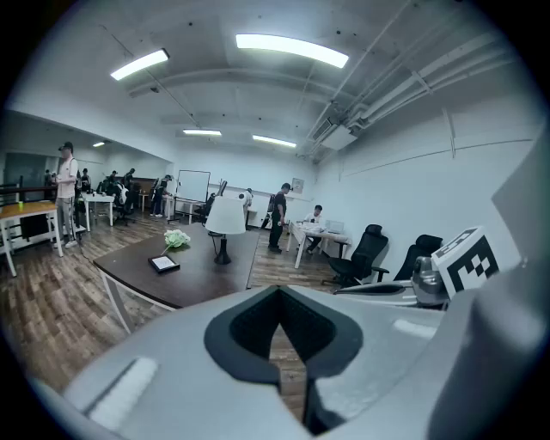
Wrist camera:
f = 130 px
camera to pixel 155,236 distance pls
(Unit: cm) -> about 73.2cm
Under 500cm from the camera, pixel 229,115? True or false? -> true
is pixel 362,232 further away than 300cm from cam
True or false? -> false
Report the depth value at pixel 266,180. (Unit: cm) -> about 436.7cm
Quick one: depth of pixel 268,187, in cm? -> about 440.6cm
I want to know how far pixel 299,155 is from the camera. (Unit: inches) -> about 167.8in
